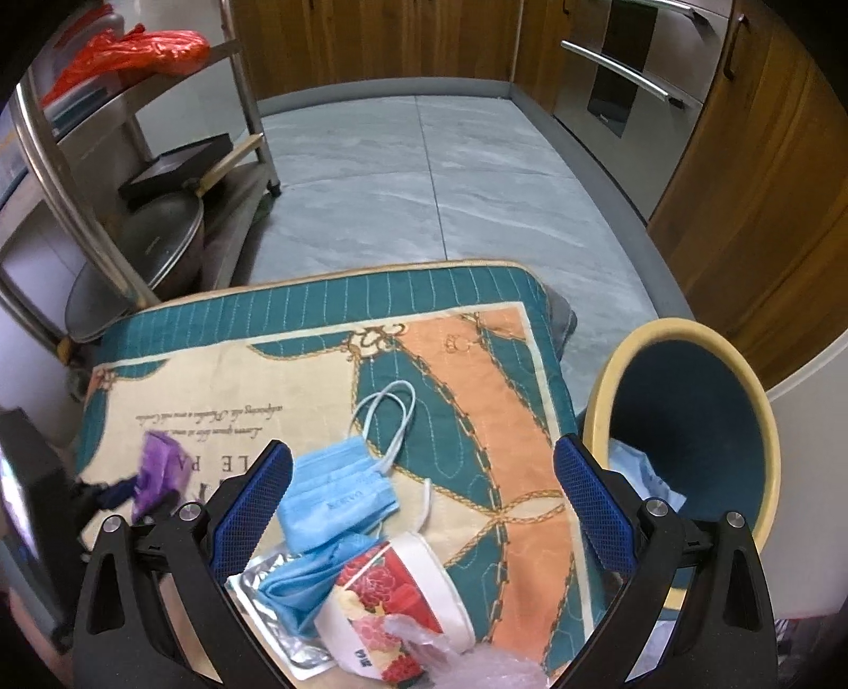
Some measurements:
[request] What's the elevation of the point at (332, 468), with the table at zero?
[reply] It's 2.3 centimeters up.
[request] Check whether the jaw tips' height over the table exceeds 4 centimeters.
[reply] yes
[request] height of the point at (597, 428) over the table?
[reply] Its height is 2.9 centimeters.
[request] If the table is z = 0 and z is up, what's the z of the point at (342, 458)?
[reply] Its height is 2.0 centimeters.
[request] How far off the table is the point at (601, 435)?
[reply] Its height is 2.9 centimeters.
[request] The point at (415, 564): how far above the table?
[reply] It's 3.6 centimeters up.
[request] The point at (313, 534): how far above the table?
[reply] It's 3.4 centimeters up.
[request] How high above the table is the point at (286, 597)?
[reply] Its height is 5.7 centimeters.
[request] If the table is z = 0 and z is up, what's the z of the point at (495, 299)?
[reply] It's 0.0 centimeters up.
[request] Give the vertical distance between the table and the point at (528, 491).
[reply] It's 0.0 centimeters up.
